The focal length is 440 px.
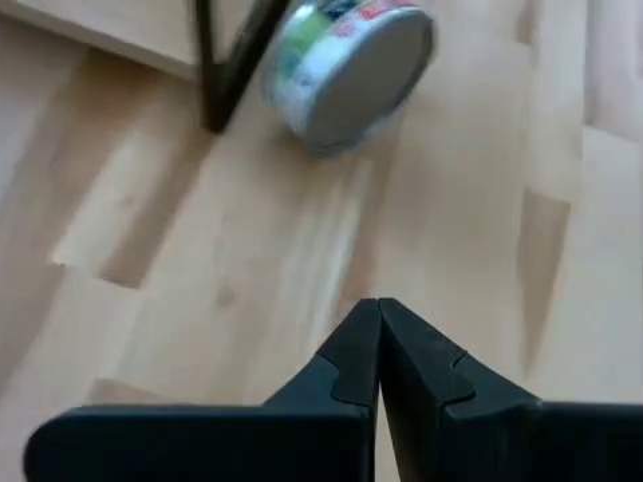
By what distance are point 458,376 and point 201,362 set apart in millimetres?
151

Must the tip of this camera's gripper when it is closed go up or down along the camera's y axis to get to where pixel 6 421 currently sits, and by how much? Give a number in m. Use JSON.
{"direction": "down", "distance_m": 0.051}

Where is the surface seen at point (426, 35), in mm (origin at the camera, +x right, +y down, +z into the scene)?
(50, -97, 203)

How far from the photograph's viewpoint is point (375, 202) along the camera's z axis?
0.24 m

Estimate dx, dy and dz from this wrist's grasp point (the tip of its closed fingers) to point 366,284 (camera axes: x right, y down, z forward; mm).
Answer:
(8, 2, 109)

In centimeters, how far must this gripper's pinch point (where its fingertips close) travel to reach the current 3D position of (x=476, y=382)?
4.7

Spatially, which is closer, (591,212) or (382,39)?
(382,39)

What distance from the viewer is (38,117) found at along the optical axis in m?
0.23

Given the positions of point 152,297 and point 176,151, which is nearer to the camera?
point 152,297

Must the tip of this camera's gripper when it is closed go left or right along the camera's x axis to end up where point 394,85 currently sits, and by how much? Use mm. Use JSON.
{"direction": "right", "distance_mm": 23}

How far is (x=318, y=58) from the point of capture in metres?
0.18

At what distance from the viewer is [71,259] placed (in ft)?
0.66

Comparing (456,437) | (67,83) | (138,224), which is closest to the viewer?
(456,437)

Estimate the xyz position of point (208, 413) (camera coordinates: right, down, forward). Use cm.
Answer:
(-0.9, 1.4, 3.5)

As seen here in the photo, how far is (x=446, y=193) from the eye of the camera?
0.25 m

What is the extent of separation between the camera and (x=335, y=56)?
7.08 inches

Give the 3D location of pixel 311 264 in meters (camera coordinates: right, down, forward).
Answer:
(-0.005, 0.012, 0.218)

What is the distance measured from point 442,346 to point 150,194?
183 millimetres

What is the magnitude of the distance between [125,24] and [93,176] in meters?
0.07

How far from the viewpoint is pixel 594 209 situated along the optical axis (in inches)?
10.23

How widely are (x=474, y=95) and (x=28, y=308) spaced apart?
10.78 inches

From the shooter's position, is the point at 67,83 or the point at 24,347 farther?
the point at 67,83

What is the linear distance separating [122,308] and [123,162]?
76 millimetres

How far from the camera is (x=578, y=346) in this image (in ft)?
0.73

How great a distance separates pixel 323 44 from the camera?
18.1 centimetres

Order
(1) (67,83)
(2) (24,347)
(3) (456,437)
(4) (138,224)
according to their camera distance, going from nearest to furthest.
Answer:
(3) (456,437)
(2) (24,347)
(4) (138,224)
(1) (67,83)

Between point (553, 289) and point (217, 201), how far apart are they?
7.38 inches
